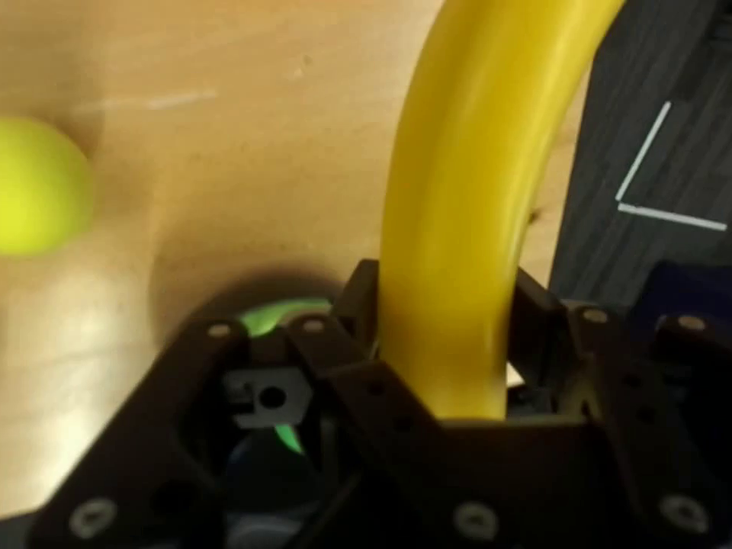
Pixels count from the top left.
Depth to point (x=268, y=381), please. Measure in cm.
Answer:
11.2
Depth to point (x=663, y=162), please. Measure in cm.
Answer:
137.7
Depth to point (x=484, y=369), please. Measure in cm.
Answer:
13.8
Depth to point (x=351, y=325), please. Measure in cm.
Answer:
12.8
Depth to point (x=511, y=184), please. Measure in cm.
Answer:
12.2
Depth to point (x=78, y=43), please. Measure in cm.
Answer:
24.8
